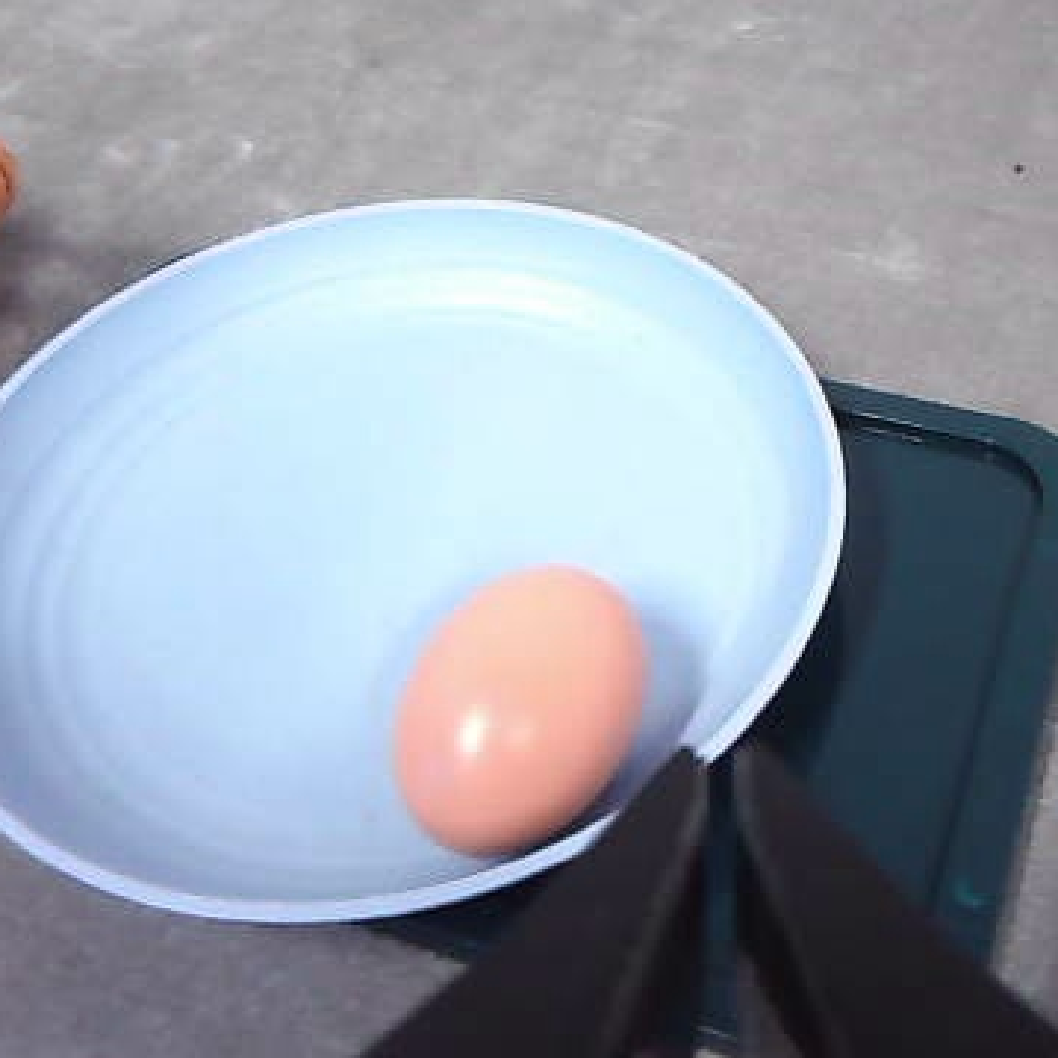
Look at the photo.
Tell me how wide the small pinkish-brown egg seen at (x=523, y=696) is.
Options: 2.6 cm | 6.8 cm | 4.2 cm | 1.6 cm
4.2 cm
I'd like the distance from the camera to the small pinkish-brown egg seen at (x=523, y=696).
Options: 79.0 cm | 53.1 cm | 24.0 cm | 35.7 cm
24.0 cm
